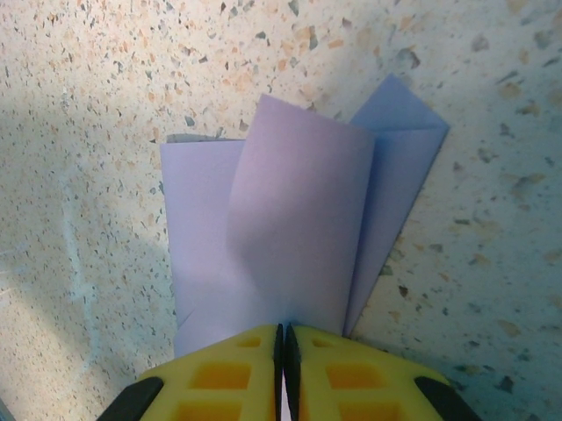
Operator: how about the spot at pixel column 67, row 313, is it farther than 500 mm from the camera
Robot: no
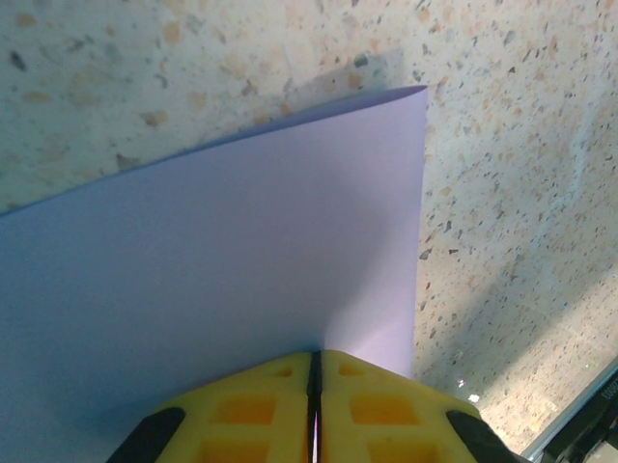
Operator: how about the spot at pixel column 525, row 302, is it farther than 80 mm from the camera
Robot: yes
